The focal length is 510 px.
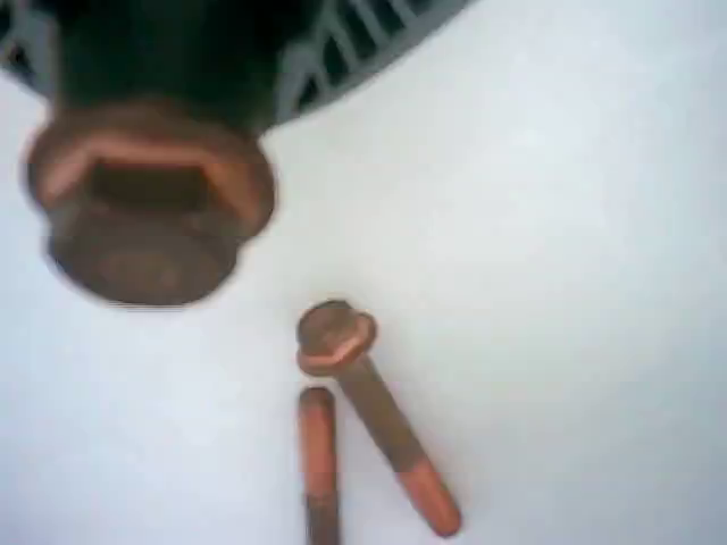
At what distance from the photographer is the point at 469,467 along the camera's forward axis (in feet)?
0.788

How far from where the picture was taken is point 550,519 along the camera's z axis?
231 mm

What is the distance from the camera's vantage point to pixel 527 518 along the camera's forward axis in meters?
0.230

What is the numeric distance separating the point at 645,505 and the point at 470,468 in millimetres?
85

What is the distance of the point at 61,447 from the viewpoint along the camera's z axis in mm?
217

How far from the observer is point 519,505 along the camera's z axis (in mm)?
233

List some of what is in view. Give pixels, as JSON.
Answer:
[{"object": "copper bolt", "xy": [149, 204]}]

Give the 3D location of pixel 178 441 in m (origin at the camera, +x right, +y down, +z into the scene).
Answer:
(-0.087, 0.074, 0.226)

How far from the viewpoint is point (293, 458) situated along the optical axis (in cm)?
23.0

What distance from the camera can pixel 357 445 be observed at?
238 mm

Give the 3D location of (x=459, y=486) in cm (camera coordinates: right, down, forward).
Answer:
(3.8, 9.7, 23.4)

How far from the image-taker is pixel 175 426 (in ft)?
0.753
